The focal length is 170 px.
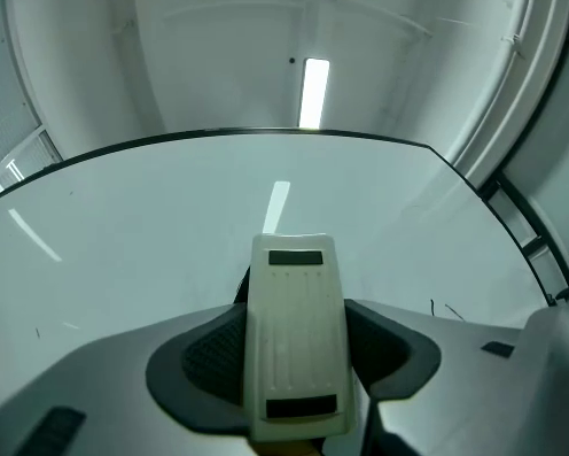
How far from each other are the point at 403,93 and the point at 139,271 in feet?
8.817

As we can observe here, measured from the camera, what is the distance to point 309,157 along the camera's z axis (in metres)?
0.245

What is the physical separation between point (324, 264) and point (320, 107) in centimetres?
162.4

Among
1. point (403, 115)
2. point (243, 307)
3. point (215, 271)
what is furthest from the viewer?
point (403, 115)

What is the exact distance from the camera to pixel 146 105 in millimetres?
1192

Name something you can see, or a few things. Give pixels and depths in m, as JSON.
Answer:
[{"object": "eraser", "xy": [291, 332], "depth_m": 0.076}]

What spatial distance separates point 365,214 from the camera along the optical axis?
0.185 metres

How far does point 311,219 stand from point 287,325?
11.0cm

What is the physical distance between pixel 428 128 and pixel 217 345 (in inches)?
94.06

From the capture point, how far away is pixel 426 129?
1422 millimetres

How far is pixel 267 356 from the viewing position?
7.1 centimetres

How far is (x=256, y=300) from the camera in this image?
0.269 feet

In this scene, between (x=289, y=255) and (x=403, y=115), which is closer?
(x=289, y=255)

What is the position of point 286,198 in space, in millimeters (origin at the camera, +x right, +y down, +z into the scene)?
(2, -32, 185)

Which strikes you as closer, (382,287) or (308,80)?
(382,287)

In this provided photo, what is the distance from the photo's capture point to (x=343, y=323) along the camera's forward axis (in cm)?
7.8

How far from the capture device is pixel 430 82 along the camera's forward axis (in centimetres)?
113.8

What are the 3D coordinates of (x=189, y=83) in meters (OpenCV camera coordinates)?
(-0.842, -1.247, 1.126)
